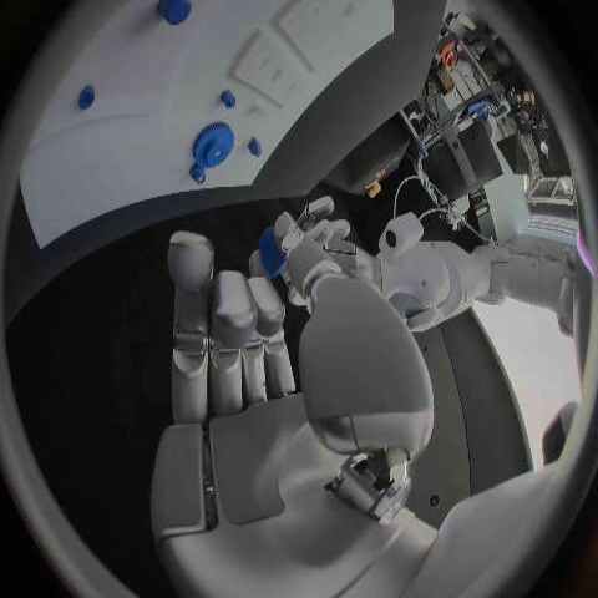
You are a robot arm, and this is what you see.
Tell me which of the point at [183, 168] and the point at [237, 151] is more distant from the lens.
The point at [237, 151].
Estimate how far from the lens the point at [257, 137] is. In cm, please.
22.4 centimetres.
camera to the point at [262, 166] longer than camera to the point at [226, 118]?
Yes.
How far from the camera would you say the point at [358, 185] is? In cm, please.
122.5 centimetres.
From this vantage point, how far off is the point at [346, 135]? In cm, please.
39.4 centimetres.
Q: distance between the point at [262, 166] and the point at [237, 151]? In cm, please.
9.2 centimetres.
